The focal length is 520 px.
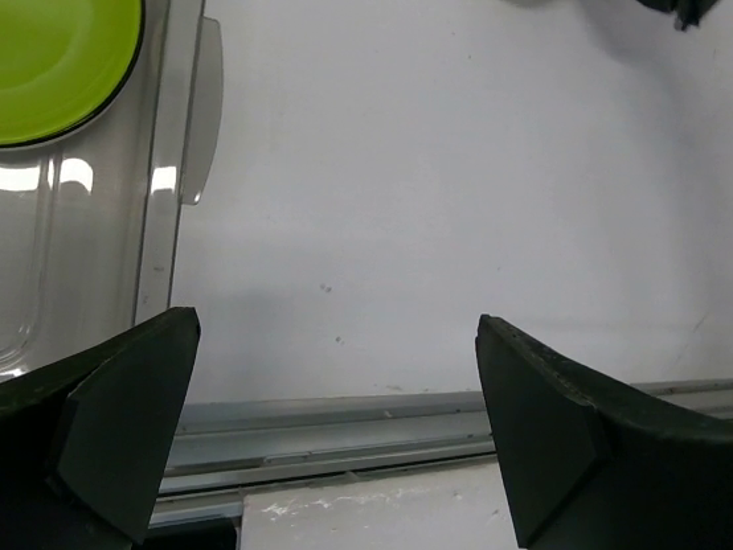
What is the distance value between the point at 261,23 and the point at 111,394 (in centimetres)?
30.8

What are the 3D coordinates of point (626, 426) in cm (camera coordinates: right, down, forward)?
(3.5, 2.0, 7.0)

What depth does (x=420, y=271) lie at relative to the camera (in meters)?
0.42

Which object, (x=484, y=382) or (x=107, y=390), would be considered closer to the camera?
(x=107, y=390)

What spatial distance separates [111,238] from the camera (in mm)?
310

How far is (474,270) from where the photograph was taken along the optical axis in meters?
0.44

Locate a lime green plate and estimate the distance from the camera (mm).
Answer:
(24, 35), 268 mm

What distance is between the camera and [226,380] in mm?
355

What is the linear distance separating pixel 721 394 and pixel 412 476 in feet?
1.55

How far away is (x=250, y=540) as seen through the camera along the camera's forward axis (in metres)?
0.36

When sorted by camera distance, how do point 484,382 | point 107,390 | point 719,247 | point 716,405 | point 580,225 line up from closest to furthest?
point 107,390
point 484,382
point 580,225
point 719,247
point 716,405

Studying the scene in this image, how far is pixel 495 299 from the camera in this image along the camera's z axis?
1.505 ft

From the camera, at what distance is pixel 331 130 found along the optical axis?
370 millimetres

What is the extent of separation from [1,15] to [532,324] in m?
0.45

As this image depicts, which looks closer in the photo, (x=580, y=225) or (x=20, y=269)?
(x=20, y=269)

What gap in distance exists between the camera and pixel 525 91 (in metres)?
0.45

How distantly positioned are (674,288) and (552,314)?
0.615 feet

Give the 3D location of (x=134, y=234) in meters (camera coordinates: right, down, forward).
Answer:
(-0.143, -0.025, 0.316)
